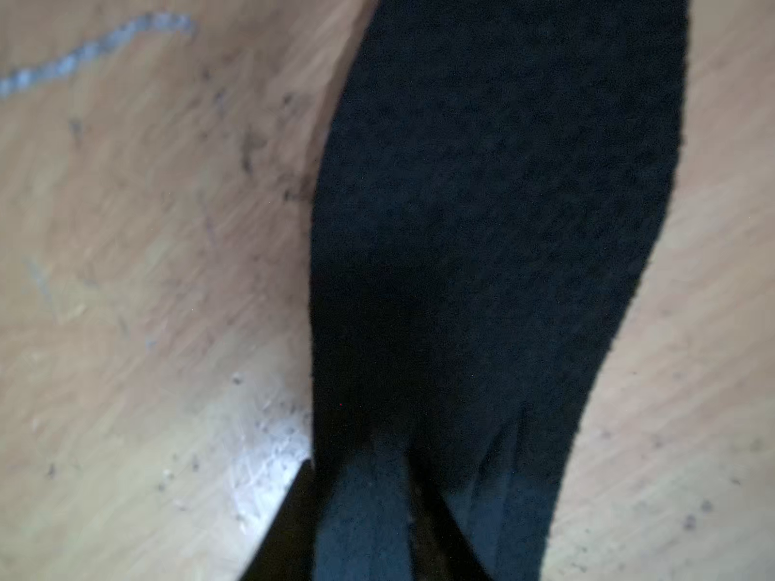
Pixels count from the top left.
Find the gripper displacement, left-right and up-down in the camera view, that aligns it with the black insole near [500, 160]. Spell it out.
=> Right by one inch, then up by three inches
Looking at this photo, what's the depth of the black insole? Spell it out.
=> Three inches
